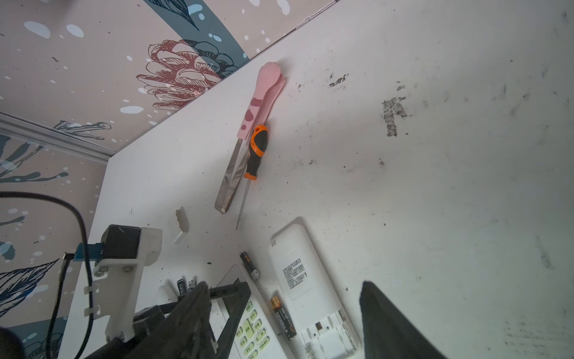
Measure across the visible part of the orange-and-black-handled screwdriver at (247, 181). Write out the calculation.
Real size ≈ 14.5 cm
Edge pixels: (236, 223), (263, 125)
Apparent size = sqrt((263 - 236)^2 + (223 - 125)^2) = 102 px
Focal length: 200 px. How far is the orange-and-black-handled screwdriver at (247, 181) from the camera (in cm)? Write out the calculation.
Distance from the camera = focal length * real size / apparent size = 200 * 14.5 / 102 = 28.4 cm
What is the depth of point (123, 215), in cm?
50.9
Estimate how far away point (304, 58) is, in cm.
32.8
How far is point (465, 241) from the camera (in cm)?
17.1
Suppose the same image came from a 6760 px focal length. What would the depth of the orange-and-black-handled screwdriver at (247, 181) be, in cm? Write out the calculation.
Distance from the camera = focal length * real size / apparent size = 6760 * 14.5 / 102 = 961.0 cm
